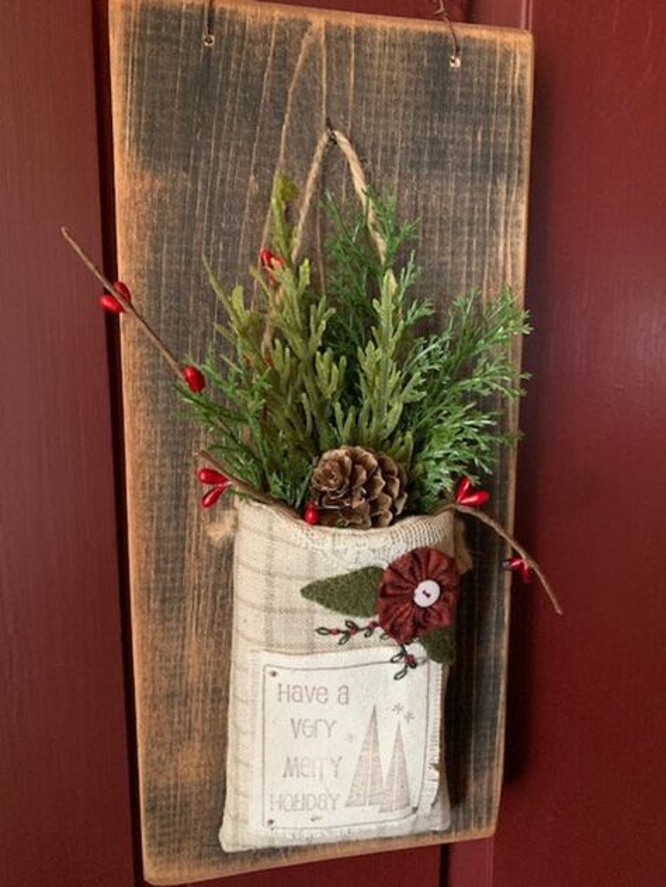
Across, is the pine cone bigger than 30mm? True or false?

True

How far would I have to move to get from the pine cone at [358, 487] to the fabric pouch at [326, 695] in a straight line (mm)? A rough figure will do. Number only.

109

I'm curious how long the bare twig at [173, 365] is. Give it in mm. A rough figure will do. Number only.

179

Jaw opening for the bare twig at [173, 365] (mm)? A rough figure will do. Number only.

4

How long is the fabric pouch in actual size (mm)? A rough figure will do. Number only.

156

What's the grasp width for the stamped verse label (mm)? A rough figure will do. Number only.

97

